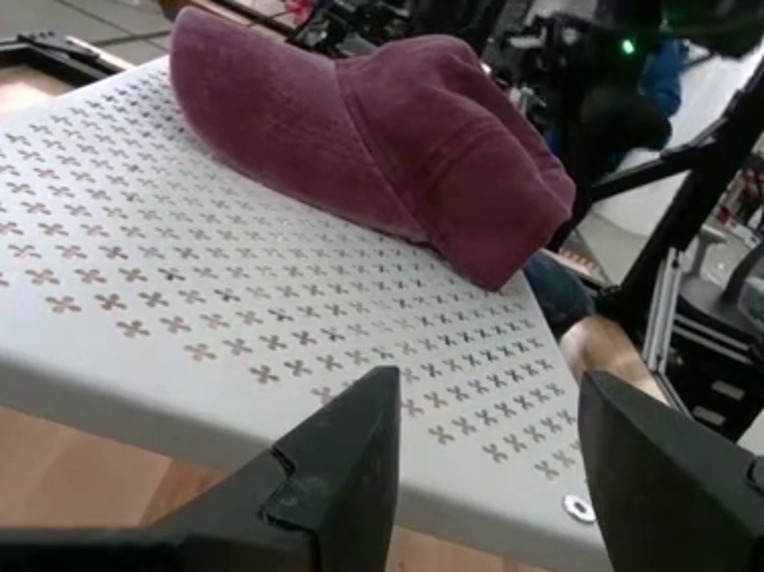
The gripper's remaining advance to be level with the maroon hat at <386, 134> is 19.7 centimeters.
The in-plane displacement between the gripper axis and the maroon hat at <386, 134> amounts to 3.2 centimeters left and 2.4 centimeters up.
